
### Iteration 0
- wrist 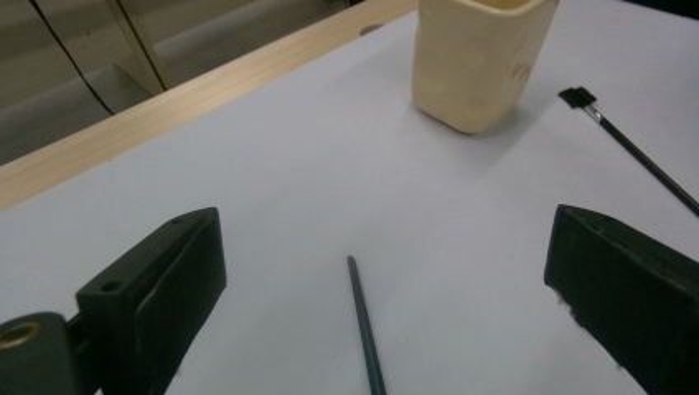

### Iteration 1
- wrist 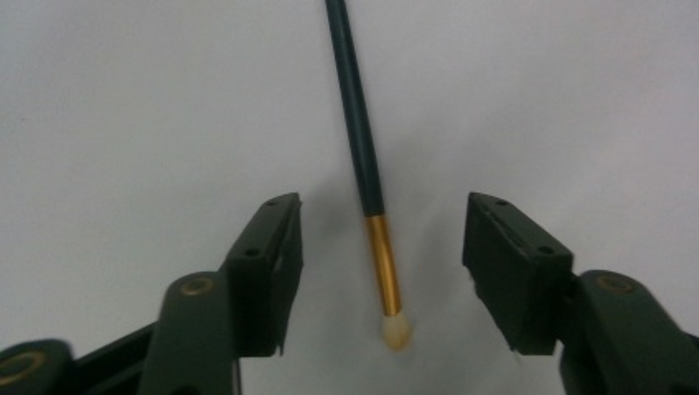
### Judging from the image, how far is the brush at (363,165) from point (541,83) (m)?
0.071

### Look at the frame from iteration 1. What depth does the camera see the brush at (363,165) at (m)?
0.122

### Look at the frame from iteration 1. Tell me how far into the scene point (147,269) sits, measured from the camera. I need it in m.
0.127

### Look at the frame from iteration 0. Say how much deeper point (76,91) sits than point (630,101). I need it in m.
0.984

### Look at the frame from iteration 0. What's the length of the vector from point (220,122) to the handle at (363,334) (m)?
0.241

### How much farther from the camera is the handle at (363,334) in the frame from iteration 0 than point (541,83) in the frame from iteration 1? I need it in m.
0.085

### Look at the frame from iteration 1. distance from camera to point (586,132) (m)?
0.130

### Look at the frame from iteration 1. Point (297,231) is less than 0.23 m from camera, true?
yes

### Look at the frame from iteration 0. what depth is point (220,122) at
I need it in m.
0.342

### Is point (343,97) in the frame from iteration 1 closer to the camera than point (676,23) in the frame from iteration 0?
yes

